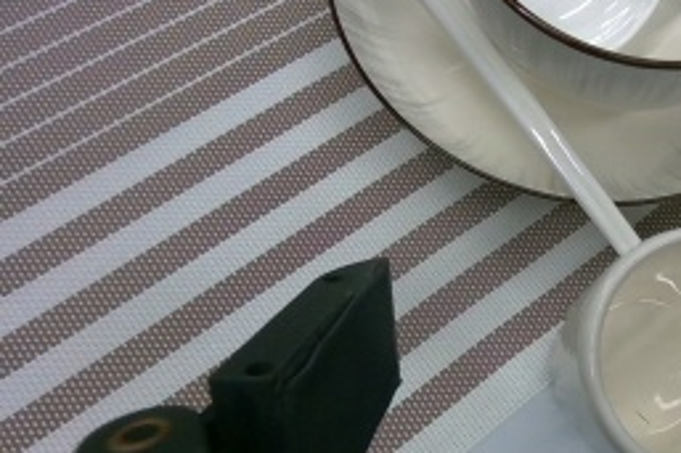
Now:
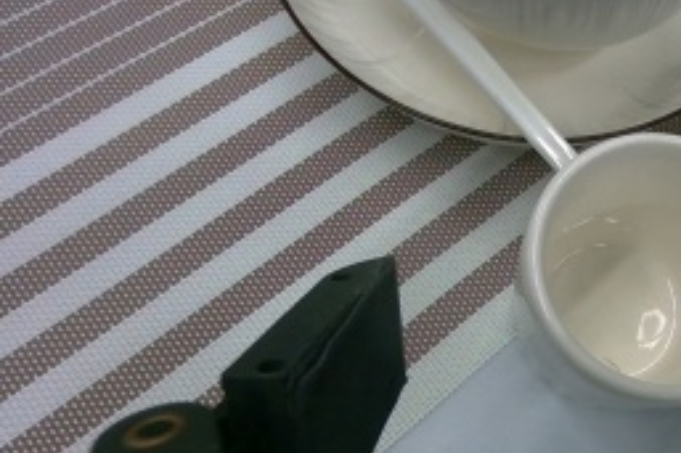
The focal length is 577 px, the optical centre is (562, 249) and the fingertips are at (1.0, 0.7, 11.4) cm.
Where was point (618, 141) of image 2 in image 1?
[680, 234]
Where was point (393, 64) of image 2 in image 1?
[443, 107]
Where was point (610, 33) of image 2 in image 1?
[667, 102]
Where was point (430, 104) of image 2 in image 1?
[478, 153]
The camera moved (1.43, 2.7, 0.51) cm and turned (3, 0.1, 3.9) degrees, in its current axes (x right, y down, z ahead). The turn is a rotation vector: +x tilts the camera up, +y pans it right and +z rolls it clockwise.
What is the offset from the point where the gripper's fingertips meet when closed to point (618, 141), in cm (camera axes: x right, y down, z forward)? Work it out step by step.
Same point in image 1: (680, 234)
Lens distortion: small
Without the rotation = (680, 234) rotated by (-3, -0.1, -3.9) degrees = (679, 256)
Disparity in y = 256 - 141 = 115 px
Pixels from centre = 256 - 249 = 7 px
Depth = (focal length × move down - pixels from centre × move ahead) / disparity = (577 × 2.7 - 7 × 0.51) / 115 = (1557.9 - 3.57) / 115 = 1554.33 / 115 = 13.5 cm
Right of the camera = (x - centre x) × depth / focal length = (618 - 562) × 13.5 / 577 = 1.3 cm
Down from the camera = (y - centre y) × depth / focal length = (141 - 249) × 13.5 / 577 = -2.5 cm
From the fingertips = (right, down, depth) - fingertips = (1.3, -2.5, 13.5) - (1.0, 0.7, 11.4) = (0.3, -3.2, 2.1) cm
If I closed now, would that point be between the fingertips? no
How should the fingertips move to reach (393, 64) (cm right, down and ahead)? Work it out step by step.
Same point in image 1: (443, 107)
Lens distortion: small
Without the rotation = (443, 107) rotated by (-3, -0.1, -3.9) degrees = (435, 147)
Disparity in y = 147 - 64 = 83 px
Pixels from centre = 147 - 249 = -102 px
Depth = (focal length × move down - pixels from centre × move ahead) / disparity = (577 × 2.7 - (-102) × 0.51) / 83 = (1557.9 - (-52.02)) / 83 = 1609.92 / 83 = 19.4 cm
Right of the camera = (x - centre x) × depth / focal length = (393 - 562) × 19.4 / 577 = -5.7 cm
Down from the camera = (y - centre y) × depth / focal length = (64 - 249) × 19.4 / 577 = -6.2 cm
From the fingertips = (right, down, depth) - fingertips = (-5.7, -6.2, 19.4) - (1.0, 0.7, 11.4) = (-6.7, -6.9, 8.0) cm
If I closed now, would that point be between the fingertips? no
